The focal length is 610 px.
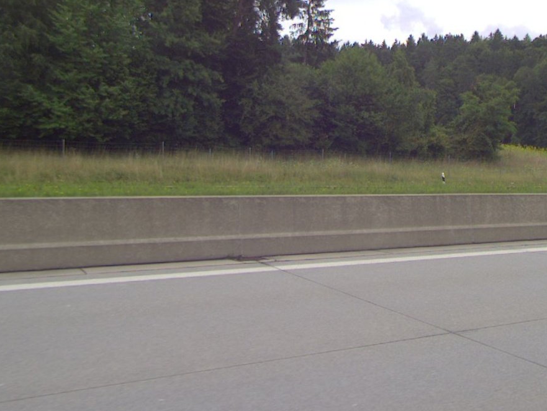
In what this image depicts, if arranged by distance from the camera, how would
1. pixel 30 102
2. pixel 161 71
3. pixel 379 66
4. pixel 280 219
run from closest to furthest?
1. pixel 280 219
2. pixel 30 102
3. pixel 161 71
4. pixel 379 66

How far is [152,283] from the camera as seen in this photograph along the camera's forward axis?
7.78 meters

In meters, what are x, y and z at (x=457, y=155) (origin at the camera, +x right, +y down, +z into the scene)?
(17.05, -4.42, 55.06)

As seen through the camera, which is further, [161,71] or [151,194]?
[161,71]

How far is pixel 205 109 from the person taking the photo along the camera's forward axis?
43450 mm

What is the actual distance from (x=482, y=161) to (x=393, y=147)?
8998 mm

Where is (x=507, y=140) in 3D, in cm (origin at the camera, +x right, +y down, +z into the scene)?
(2721, -720, 6894)

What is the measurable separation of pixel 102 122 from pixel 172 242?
3107 centimetres

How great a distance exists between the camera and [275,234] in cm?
1037

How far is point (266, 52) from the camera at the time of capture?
49107 millimetres

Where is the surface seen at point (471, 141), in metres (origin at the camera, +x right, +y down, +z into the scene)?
(18.38, -5.70, 55.24)

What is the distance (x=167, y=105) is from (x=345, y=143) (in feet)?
53.3

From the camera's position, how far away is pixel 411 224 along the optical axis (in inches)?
459

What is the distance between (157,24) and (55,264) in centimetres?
3434

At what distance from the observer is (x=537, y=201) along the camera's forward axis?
13.2 meters

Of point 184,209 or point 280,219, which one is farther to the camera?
point 280,219

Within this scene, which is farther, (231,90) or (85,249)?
(231,90)

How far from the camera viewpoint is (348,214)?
1106 cm

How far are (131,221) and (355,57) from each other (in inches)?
1627

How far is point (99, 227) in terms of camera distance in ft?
30.2

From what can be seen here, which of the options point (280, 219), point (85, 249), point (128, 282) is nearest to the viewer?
point (128, 282)

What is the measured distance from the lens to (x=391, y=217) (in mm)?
11505

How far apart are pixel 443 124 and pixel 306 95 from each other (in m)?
17.8
